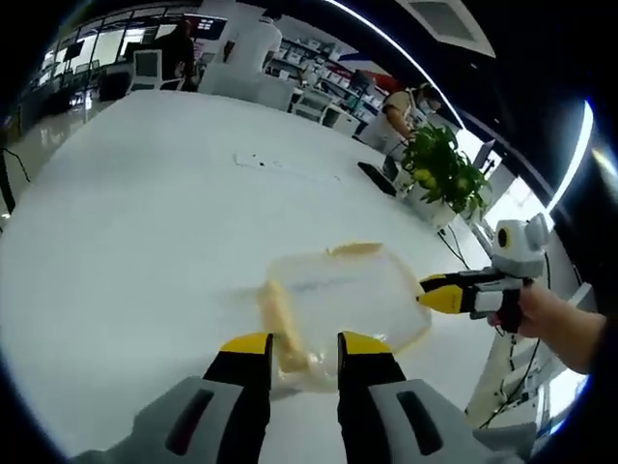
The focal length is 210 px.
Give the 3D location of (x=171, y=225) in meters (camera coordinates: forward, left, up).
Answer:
(0.202, 0.157, 0.015)

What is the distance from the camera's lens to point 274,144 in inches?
18.94

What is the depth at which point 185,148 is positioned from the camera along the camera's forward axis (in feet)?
1.020

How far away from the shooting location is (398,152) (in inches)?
47.98

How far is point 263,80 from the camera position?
724 millimetres

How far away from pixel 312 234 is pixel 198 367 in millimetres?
234

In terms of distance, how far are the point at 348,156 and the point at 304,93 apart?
2448mm

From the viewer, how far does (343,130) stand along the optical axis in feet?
9.549

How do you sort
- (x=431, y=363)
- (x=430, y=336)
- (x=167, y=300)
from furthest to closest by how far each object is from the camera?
(x=430, y=336), (x=431, y=363), (x=167, y=300)

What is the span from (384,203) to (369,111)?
490.0cm

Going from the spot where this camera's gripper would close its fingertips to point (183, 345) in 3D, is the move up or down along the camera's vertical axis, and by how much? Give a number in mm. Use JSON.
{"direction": "down", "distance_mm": 39}

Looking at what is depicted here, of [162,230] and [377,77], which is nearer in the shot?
[162,230]

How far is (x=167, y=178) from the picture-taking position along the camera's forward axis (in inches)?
9.56

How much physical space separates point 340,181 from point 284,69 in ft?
17.213

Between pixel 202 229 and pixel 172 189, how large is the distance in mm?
87

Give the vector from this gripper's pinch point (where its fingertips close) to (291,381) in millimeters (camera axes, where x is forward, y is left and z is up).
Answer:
(29, 11, -78)

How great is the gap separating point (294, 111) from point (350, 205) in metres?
2.828

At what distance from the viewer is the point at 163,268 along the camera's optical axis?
16.7cm

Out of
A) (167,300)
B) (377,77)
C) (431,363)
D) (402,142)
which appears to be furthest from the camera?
(377,77)

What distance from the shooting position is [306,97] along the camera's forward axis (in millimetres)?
2450

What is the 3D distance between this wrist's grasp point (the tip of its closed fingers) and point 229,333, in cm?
8.3

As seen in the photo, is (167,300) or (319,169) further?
(319,169)

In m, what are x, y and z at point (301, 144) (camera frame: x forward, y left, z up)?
(0.567, 0.012, 0.282)

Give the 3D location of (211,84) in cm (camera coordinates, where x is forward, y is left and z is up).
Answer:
(64.2, 41.6, 68.4)

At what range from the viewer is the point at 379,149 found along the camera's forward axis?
1.324 metres

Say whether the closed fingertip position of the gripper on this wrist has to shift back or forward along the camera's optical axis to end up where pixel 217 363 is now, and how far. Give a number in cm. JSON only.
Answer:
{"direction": "back", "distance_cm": 5.3}

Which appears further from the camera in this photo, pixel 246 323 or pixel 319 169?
pixel 319 169
